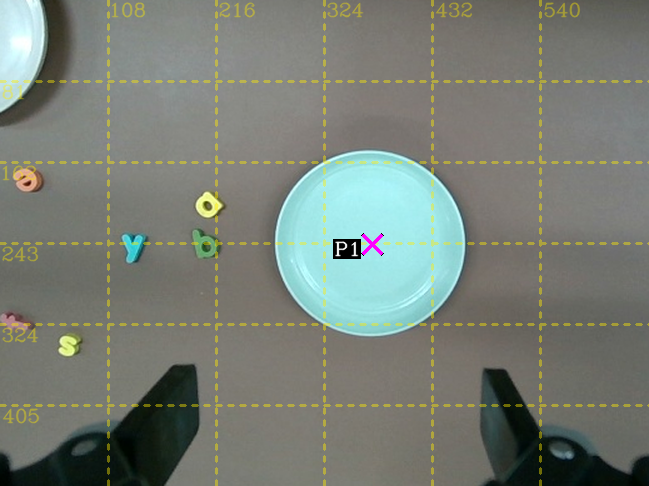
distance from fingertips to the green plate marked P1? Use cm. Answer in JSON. {"result_cm": 36.4}
